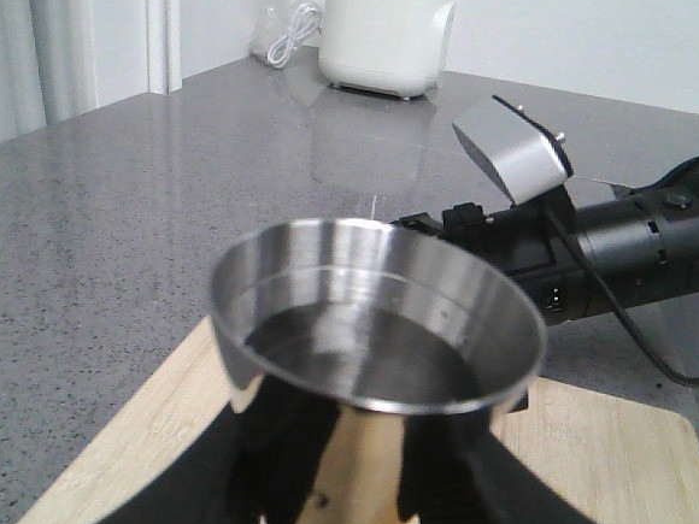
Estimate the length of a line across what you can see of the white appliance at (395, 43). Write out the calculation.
Real span ≈ 20.2 cm
Edge pixels: (321, 43), (446, 43)
Span in pixels = 446 − 321 = 125 px
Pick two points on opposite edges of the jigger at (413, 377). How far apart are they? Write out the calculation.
Real span ≈ 4.3 cm
Edge pixels: (234, 411), (543, 353)
Span in pixels = √((543 − 234)² + (411 − 353)²) = 314 px
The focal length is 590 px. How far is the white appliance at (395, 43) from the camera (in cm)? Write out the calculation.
Depth = focal length × real span / span in pixels = 590 × 20.2 / 125 = 95.3 cm
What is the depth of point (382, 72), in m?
0.95
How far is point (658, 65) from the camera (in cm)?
117.8
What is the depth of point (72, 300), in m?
0.38
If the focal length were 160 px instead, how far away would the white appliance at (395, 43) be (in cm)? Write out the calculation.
Depth = focal length × real span / span in pixels = 160 × 20.2 / 125 = 25.9 cm
